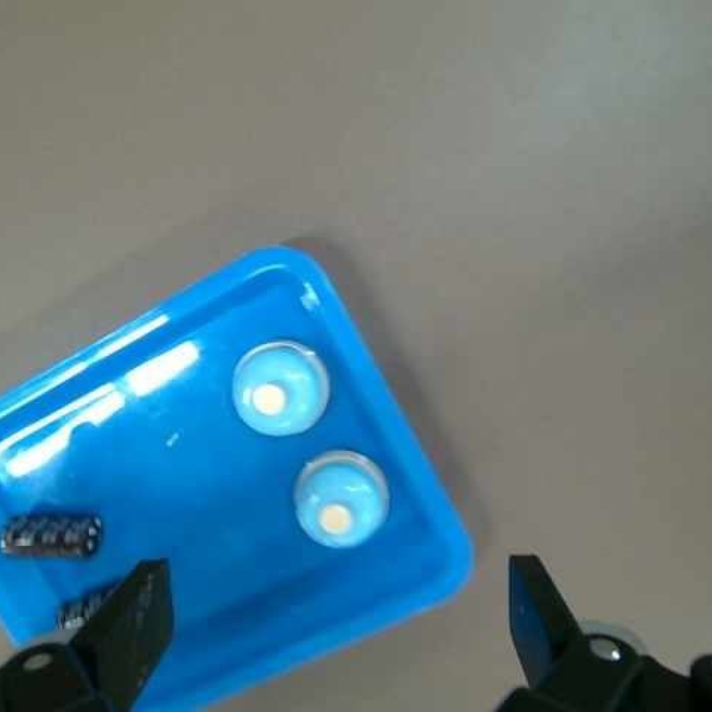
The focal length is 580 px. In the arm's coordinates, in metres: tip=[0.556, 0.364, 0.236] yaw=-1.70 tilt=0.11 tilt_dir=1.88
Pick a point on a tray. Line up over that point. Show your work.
Tray: pixel (166, 444)
Spot straight below the gripper: (387, 403)
Error right in the picture ~ -0.160 m
Error up in the picture ~ -0.040 m
Picture right, in the arm's axes = (cos(yaw), sin(yaw)) = (cos(-1.70), sin(-1.70)) = (-0.129, -0.992)
Picture up, in the arm's axes = (-sin(yaw), cos(yaw)) = (0.992, -0.129)
Move = error right * picture right + error up * picture up = -0.160 * (-0.129, -0.992) + (-0.040) * (0.992, -0.129) = (-0.019, 0.164) m
Goal = tip + move = (0.556, 0.364) + (-0.019, 0.164) = (0.537, 0.528) m
Distance to move = sqrt((-0.019)**2 + 0.164**2) = 0.165 m
Lined up before the move (within 0.02 m)? 0.165 >= 0.02, so no
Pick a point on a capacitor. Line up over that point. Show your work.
Capacitor: pixel (52, 533)
Spot straight below the gripper: (387, 403)
Error right in the picture ~ -0.238 m
Error up in the picture ~ -0.100 m
Picture right, in the arm's axes = (cos(yaw), sin(yaw)) = (cos(-1.70), sin(-1.70)) = (-0.129, -0.992)
Picture up, in the arm's axes = (-sin(yaw), cos(yaw)) = (0.992, -0.129)
Move = error right * picture right + error up * picture up = -0.238 * (-0.129, -0.992) + (-0.100) * (0.992, -0.129) = (-0.068, 0.249) m
Goal = tip + move = (0.556, 0.364) + (-0.068, 0.249) = (0.488, 0.613) m
Distance to move = sqrt((-0.068)**2 + 0.249**2) = 0.258 m
Lined up before the move (within 0.02 m)? 0.258 >= 0.02, so no
